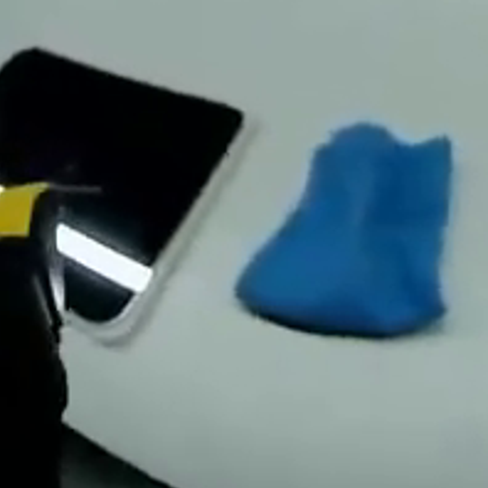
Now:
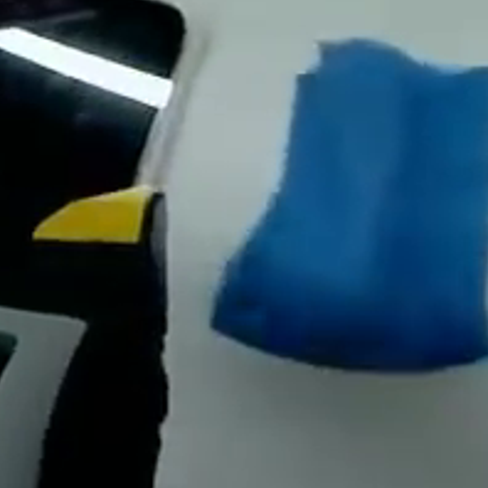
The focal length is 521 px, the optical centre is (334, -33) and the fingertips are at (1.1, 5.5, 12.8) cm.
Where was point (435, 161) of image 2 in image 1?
[404, 194]
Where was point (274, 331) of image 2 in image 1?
[276, 307]
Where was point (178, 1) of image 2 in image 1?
[238, 104]
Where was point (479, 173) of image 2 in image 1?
[435, 208]
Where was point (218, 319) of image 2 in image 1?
[234, 299]
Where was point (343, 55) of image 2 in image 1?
[349, 133]
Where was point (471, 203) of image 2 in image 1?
[428, 221]
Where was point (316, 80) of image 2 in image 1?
[328, 149]
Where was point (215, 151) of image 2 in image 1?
[252, 195]
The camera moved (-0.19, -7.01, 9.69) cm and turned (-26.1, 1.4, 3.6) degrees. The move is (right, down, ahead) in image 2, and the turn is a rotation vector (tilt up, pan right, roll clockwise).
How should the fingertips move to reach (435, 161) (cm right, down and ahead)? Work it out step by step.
In image 1: (404, 194)
Lens distortion: noticeable, but triangulation still works here
With the camera's turn undone = (404, 194) rotated by (26.1, -1.4, -3.6) degrees = (392, -60)
Parallax in y = -60 - 161 = -221 px
Pixels from centre = -60 - (-33) = -27 px
Depth = (focal length · move down - pixels from centre · move ahead) / parallax = (521 · (-7.01) - (-27) · 9.69) / (-221) = (-3652.21 - (-261.63)) / (-221) = -3390.58 / (-221) = 15.3 cm
Right of the camera ≈ 3.2 cm
Down from the camera ≈ 6.1 cm
From the fingertips = (right, down, depth) - fingertips = (3.2, 6.1, 15.3) - (1.1, 5.5, 12.8) = (2.1, 0.6, 2.5) cm
Between the fingers? no
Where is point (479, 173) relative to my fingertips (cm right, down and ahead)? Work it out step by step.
In image 1: (435, 208)
Lens distortion: noticeable, but triangulation still works here
With the camera's turn undone = (435, 208) rotated by (26.1, -1.4, -3.6) degrees = (420, -51)
Parallax in y = -51 - 173 = -224 px
Pixels from centre = -51 - (-33) = -18 px
Depth = (focal length · move down - pixels from centre · move ahead) / parallax = (521 · (-7.01) - (-18) · 9.69) / (-224) = (-3652.21 - (-174.42)) / (-224) = -3477.79 / (-224) = 15.5 cm
Right of the camera ≈ 4.7 cm
Down from the camera ≈ 6.7 cm
From the fingertips = (right, down, depth) - fingertips = (4.7, 6.7, 15.5) - (1.1, 5.5, 12.8) = (3.6, 1.2, 2.7) cm
Between the fingers? no
